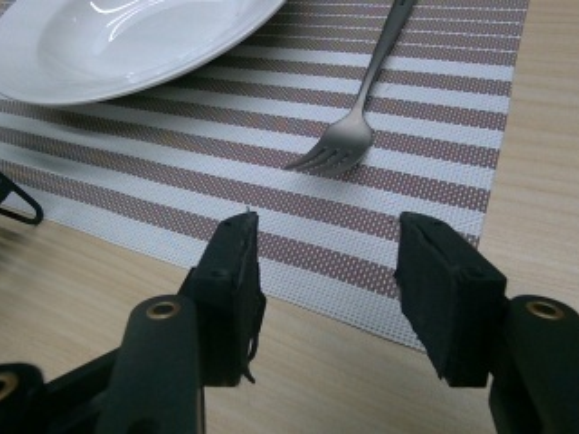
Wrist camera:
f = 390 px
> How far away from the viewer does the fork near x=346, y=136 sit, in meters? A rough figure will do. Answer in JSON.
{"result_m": 0.19}
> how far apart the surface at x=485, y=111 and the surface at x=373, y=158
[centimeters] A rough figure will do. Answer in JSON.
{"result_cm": 6}
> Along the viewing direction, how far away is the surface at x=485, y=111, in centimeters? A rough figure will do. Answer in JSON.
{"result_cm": 18}
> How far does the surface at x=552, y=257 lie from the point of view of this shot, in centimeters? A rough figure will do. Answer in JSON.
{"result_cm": 14}
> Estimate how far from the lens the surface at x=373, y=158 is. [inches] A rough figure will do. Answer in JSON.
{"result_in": 7}
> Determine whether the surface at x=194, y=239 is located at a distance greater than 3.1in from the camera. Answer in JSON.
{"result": true}
